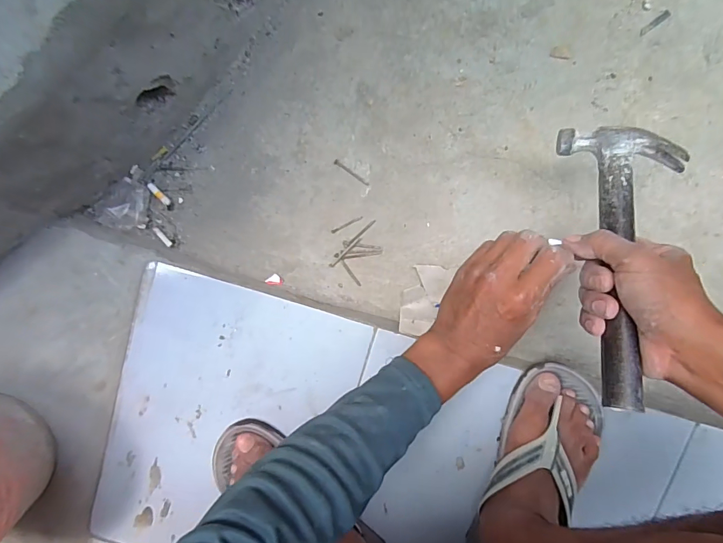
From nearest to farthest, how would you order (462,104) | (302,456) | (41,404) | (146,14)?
1. (302,456)
2. (146,14)
3. (462,104)
4. (41,404)

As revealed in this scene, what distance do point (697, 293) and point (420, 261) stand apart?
0.921ft

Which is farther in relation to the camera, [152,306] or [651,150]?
[152,306]

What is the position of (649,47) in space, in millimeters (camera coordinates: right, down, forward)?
(323, -251, 469)

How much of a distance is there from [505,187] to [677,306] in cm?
25.4

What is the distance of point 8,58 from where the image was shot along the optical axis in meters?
0.301

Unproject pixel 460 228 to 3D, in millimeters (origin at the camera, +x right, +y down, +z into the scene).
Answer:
(122, -53, 514)

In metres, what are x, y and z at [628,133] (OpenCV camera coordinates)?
(0.242, -0.125, 0.379)

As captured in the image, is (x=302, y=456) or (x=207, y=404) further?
(x=207, y=404)

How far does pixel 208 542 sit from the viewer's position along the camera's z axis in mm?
255

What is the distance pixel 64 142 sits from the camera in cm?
39.9

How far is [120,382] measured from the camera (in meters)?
0.531

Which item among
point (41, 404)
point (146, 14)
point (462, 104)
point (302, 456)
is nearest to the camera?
point (302, 456)

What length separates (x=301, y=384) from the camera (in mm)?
516

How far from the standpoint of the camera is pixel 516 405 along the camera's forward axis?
0.496 metres

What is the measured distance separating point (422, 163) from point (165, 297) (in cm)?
35.2

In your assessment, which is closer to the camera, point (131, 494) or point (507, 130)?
point (507, 130)

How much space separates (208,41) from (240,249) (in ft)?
0.761

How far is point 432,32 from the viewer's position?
18.84 inches

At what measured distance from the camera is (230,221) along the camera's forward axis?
52.6 centimetres

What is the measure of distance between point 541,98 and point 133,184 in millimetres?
501

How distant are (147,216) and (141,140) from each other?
9.5 cm

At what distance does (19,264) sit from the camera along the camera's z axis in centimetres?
49.7
